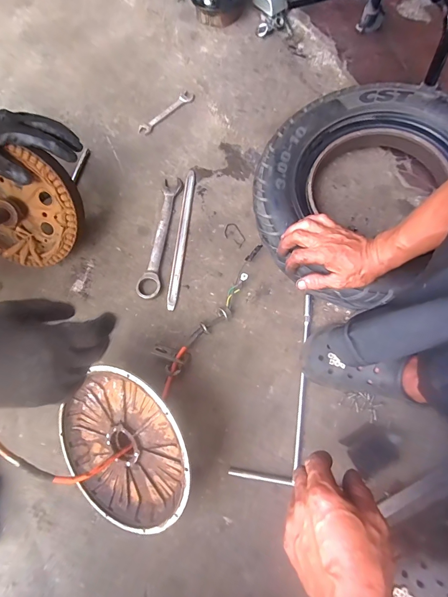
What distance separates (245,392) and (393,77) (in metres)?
0.69

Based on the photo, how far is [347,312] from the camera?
56.5cm

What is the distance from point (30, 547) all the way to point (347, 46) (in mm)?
1046

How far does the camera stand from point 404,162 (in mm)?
614

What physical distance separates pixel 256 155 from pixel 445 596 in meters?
0.71

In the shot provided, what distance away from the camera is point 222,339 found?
0.56 metres

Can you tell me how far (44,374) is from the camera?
282mm

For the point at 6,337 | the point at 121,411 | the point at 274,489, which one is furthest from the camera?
the point at 274,489

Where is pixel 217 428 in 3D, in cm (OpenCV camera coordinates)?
(-1.0, 20.1, 52.0)

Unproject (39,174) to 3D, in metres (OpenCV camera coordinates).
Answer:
(-0.272, -0.181, 0.483)

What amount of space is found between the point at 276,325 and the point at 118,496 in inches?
13.76

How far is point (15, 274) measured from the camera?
586mm

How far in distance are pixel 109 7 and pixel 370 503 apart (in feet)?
3.68

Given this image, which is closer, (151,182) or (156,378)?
(156,378)

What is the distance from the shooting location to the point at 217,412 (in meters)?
0.53

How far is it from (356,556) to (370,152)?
617 mm

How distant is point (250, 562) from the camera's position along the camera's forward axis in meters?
0.47

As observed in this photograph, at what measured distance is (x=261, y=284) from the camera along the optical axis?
58.3cm

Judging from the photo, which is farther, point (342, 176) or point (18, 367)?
point (342, 176)

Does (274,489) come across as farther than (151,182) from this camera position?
No

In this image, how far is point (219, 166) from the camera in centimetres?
67.6

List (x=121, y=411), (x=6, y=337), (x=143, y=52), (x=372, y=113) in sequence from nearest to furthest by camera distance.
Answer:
(x=6, y=337) < (x=121, y=411) < (x=372, y=113) < (x=143, y=52)

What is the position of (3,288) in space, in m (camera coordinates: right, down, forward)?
(-0.392, -0.018, 0.583)
